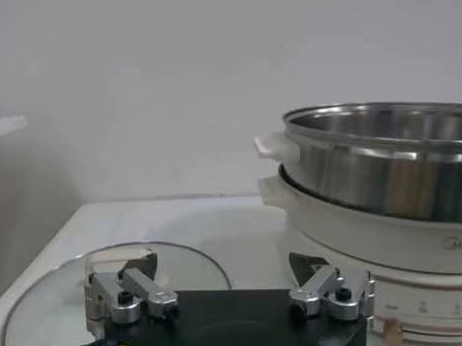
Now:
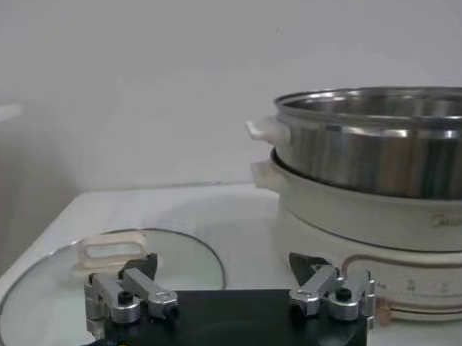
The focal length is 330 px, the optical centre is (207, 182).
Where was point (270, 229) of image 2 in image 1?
[276, 243]
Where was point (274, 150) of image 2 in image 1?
[282, 166]
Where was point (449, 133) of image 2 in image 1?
[460, 157]
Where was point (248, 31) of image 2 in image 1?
[254, 44]
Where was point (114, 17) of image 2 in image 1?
[120, 30]
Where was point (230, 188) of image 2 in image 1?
[235, 200]
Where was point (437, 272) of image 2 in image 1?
[448, 294]
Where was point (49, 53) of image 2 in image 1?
[55, 65]
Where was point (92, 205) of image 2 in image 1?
[96, 217]
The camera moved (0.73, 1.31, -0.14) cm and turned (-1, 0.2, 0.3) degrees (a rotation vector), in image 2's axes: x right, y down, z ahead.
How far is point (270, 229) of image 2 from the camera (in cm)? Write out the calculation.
Match in image 1: (276, 243)
Lens distortion: small
Without the rotation = (276, 243) rotated by (1, -0.2, -0.3) degrees = (275, 237)
Parallax in y = 237 − 229 = 8 px, too small to triangulate
Estimated depth ≈ 56.1 cm
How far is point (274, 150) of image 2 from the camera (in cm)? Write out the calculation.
Match in image 1: (282, 166)
Lens distortion: small
Without the rotation = (282, 166) rotated by (1, -0.2, -0.3) degrees = (281, 160)
Parallax in y = 160 − 150 = 10 px
Pixels from centre = 160 − 182 = -22 px
Depth = (focal length × move down − pixels from centre × move ahead) ÷ parallax = (330 × 1.31 − (-22) × (-0.14)) ÷ 10 = (432.3 − 3.08) ÷ 10 = 429.22 ÷ 10 = 42.9 cm
